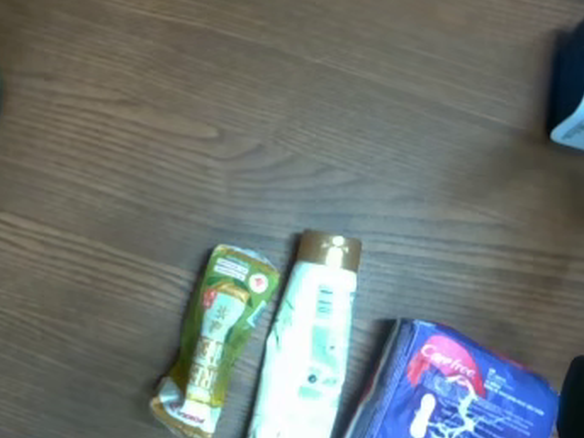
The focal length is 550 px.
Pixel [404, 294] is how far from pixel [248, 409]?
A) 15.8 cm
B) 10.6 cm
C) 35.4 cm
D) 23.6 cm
A)
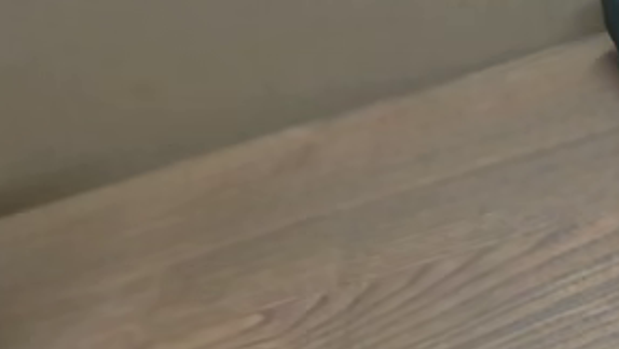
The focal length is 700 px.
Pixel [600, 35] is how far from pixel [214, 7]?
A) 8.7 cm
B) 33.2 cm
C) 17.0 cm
B)
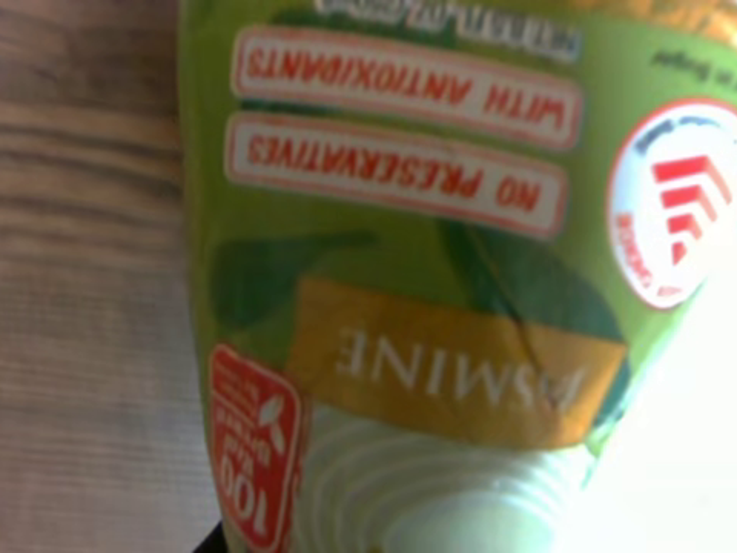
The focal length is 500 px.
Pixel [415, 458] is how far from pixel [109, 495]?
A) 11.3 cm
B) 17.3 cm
A)
